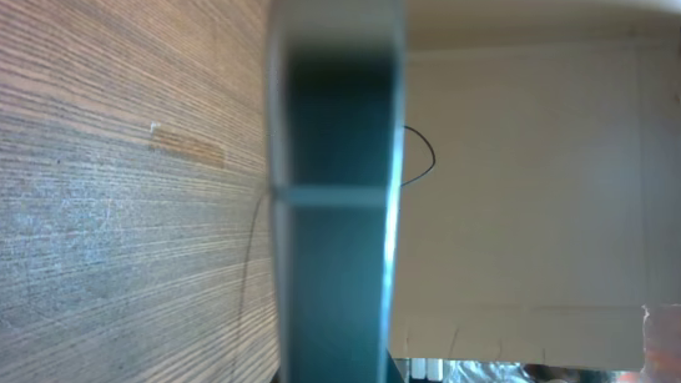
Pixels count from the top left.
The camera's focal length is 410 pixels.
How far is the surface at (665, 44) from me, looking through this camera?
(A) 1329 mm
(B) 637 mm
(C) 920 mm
(C)
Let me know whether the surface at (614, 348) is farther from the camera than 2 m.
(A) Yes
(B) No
(B)
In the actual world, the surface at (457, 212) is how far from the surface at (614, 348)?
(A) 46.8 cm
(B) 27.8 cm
(A)
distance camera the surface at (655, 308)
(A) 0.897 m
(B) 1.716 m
(A)
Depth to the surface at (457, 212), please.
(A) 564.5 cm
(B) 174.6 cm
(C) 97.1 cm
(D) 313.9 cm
(C)
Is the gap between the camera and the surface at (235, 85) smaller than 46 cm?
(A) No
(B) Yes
(B)
